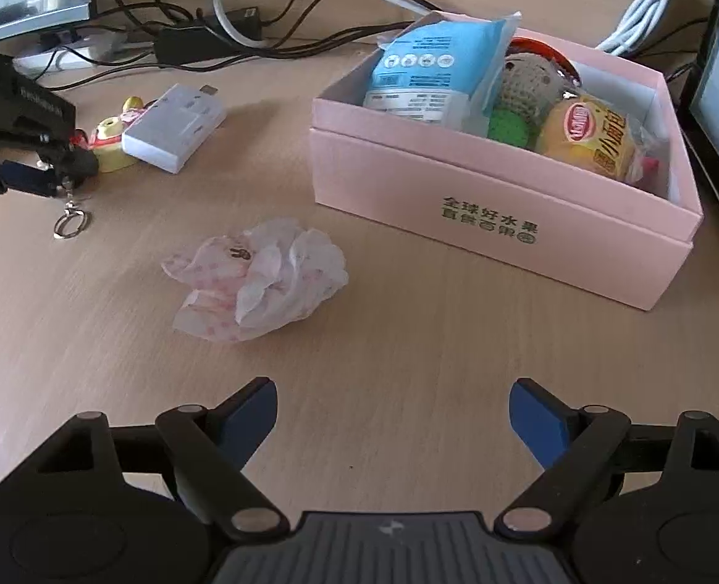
### What's the camera's distance to the spot at pixel 321,163? Roughly is fine.
24 centimeters

### I need to know: is the spot at pixel 44,315 over 38 centimeters from the camera? (yes/no)
No

### Determine the distance from the crumpled pink-printed wrapper at pixel 260,279 to the spot at pixel 321,163. Roughly is fine.
8 centimeters

